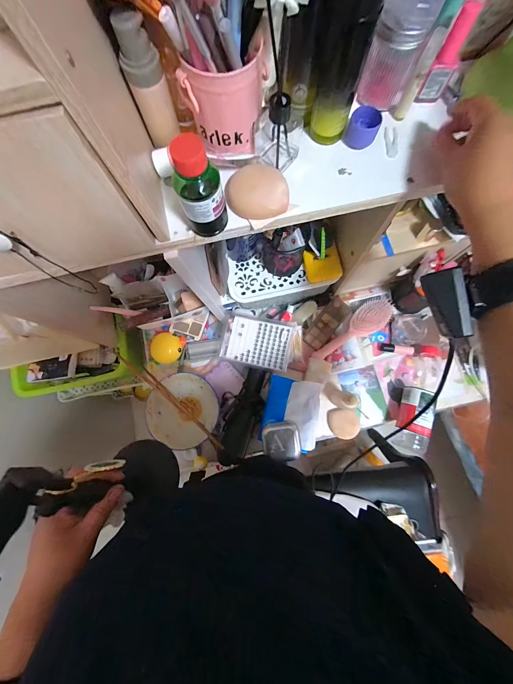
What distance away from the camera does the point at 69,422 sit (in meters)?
0.750

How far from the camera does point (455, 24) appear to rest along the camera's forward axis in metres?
0.268

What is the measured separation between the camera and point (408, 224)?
0.475 m

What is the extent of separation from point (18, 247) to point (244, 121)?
0.261 meters

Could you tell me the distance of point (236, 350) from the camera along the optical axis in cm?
57.4

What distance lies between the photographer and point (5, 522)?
187 mm

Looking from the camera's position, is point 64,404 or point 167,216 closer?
point 167,216

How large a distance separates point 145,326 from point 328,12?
53.9 cm

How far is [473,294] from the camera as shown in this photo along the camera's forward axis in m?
0.257

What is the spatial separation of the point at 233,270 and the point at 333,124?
12.00 inches

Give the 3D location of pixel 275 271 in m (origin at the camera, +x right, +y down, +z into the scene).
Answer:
(0.040, -0.146, 0.554)

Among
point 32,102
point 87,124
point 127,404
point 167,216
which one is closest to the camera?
point 32,102

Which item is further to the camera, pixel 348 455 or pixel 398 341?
pixel 348 455

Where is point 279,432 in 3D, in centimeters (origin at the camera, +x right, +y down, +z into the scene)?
(4.1, 16.5, 48.8)

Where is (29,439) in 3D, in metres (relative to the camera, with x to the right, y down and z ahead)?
(-0.553, 0.237, 0.650)

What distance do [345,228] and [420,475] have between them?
0.747 m

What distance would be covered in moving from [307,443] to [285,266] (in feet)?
1.143

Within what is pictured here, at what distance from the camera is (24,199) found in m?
0.221

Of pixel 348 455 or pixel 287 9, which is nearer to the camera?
pixel 287 9

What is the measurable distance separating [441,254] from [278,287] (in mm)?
305

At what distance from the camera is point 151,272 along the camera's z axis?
569 millimetres

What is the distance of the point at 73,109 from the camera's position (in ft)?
0.542

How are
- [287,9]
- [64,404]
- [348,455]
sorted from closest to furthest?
1. [287,9]
2. [64,404]
3. [348,455]
